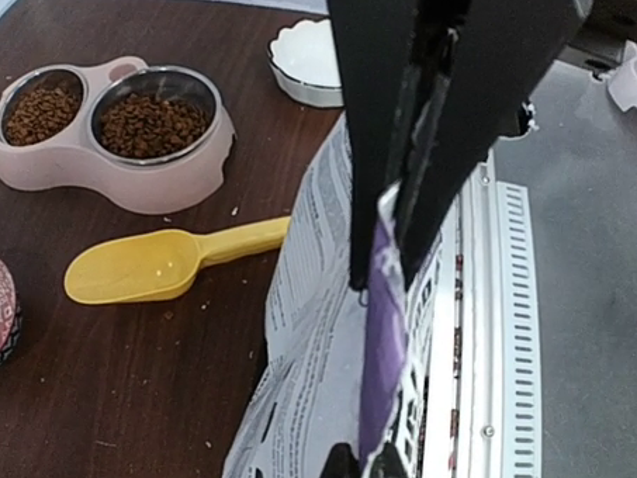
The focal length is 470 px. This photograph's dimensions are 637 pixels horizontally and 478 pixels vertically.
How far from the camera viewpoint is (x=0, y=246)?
423 mm

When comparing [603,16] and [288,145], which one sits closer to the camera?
[603,16]

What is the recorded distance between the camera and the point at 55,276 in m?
0.414

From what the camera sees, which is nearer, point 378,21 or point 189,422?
point 378,21

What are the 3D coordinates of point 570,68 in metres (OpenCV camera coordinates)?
(0.397, -0.271, 0.643)

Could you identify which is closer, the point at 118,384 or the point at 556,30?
the point at 556,30

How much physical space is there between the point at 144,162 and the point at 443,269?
30.1cm

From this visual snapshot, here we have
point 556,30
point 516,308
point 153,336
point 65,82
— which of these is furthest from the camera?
point 65,82

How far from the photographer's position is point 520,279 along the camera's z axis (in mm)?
449

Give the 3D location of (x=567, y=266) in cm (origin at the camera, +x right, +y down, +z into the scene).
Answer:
(26.6, 3.1, 45.9)

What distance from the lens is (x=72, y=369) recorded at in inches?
14.67

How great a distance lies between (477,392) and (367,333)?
0.350 m

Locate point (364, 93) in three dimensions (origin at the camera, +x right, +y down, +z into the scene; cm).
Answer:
(0.9, -2.8, 8.6)

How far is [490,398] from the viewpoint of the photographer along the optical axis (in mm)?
386

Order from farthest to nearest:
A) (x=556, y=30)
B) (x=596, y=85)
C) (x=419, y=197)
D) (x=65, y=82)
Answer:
(x=596, y=85) > (x=65, y=82) > (x=419, y=197) > (x=556, y=30)

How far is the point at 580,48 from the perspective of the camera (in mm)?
106

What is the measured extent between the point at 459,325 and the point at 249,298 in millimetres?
194

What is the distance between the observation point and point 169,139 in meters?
0.441

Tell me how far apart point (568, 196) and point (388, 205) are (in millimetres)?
503

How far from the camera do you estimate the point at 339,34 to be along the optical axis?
82 mm

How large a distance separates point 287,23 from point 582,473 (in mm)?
661

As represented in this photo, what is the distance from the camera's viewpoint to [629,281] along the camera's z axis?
45.4 centimetres

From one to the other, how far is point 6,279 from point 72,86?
247 mm
